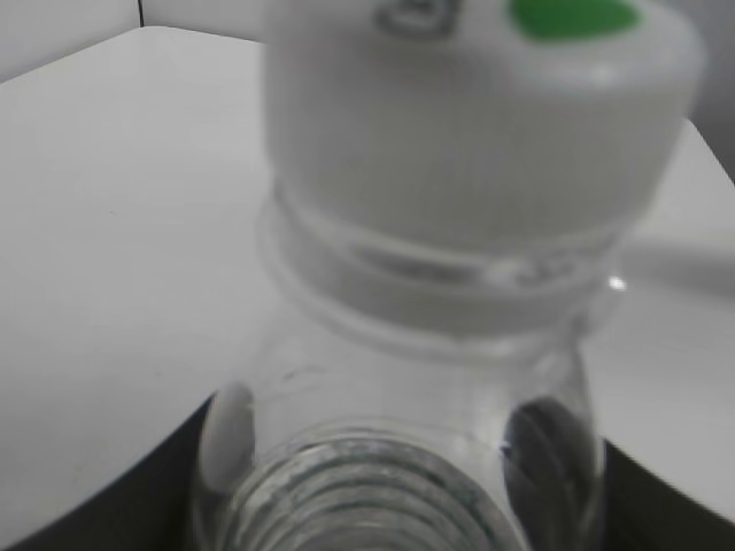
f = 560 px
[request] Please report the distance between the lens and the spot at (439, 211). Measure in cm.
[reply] 35.6
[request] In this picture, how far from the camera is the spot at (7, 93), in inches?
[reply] 17.1
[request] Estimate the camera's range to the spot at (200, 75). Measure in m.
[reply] 0.514
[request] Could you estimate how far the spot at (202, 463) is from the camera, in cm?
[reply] 8.8
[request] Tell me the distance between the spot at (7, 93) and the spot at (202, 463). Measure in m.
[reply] 0.454
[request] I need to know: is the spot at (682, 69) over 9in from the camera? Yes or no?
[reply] Yes
